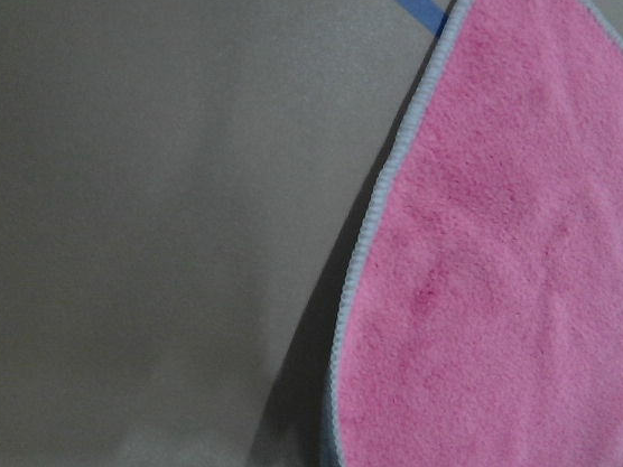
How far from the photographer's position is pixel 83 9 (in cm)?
13.7

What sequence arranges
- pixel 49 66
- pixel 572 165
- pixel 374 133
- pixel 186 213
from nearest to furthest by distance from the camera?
pixel 49 66 < pixel 186 213 < pixel 374 133 < pixel 572 165

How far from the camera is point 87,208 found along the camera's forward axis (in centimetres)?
14.2

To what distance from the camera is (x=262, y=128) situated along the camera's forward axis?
16.4 centimetres

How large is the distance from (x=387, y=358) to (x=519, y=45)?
13.7 centimetres

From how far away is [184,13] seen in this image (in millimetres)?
150

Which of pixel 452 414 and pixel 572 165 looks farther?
pixel 572 165

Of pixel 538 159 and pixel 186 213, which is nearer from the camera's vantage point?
pixel 186 213

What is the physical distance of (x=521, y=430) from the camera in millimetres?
227

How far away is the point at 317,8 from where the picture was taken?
0.560ft

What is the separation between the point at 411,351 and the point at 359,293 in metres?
0.03

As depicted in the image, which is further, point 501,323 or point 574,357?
point 574,357

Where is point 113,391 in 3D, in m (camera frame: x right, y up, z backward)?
(-0.056, -0.045, -0.148)

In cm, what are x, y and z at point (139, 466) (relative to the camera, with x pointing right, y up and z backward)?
(-5.1, -6.9, -15.3)

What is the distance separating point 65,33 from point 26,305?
7.3 centimetres

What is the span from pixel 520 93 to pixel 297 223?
113 millimetres

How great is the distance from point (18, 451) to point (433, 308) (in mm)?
142

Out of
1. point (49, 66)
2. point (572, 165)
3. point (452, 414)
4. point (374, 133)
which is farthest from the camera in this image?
point (572, 165)

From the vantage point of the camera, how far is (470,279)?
0.677 feet

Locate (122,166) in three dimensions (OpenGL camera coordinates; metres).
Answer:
(-0.053, 0.019, -0.145)

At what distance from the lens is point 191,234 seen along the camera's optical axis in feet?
0.51

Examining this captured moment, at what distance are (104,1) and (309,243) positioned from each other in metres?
0.09

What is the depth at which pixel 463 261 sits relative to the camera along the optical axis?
204 millimetres
